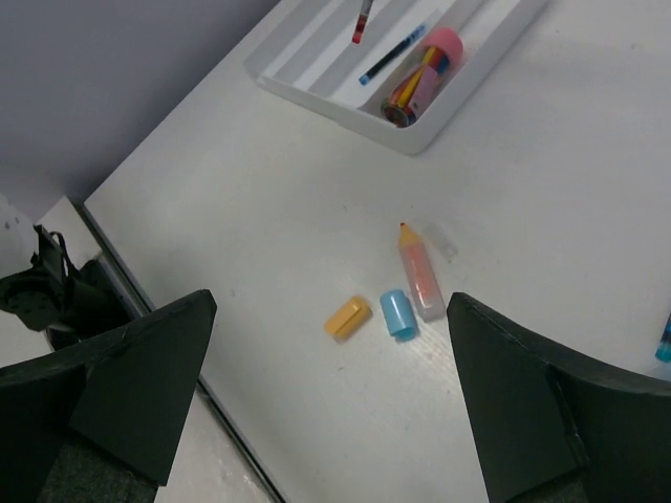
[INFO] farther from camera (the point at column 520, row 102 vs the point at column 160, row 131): The point at column 160, row 131
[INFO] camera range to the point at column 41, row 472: 0.069 m
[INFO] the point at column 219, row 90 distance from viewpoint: 0.676 m
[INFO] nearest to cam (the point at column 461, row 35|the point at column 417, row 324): The point at column 417, row 324
